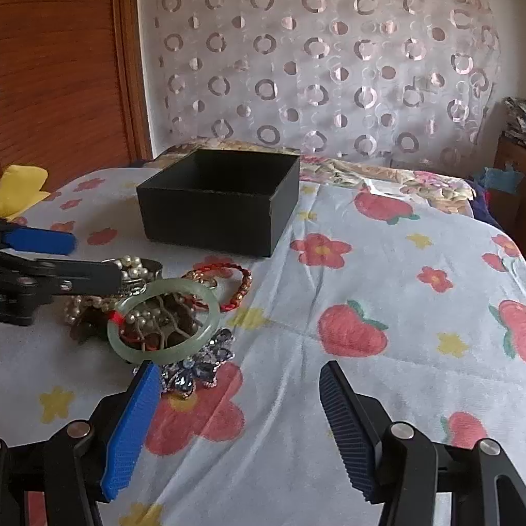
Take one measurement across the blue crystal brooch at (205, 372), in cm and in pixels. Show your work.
True size ≈ 2.1 cm
Edges: (193, 355), (214, 386)
Apparent size = √((214 - 193)² + (386 - 355)²) = 37 px
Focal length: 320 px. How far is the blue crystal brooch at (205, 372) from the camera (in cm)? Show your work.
Distance = focal length · true size / apparent size = 320 · 2.1 / 37 = 18.2 cm
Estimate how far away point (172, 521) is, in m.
0.12
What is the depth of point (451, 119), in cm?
144.1
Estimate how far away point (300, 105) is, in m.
1.76
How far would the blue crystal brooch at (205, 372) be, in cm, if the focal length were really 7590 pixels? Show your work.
Distance = focal length · true size / apparent size = 7590 · 2.1 / 37 = 430.8 cm
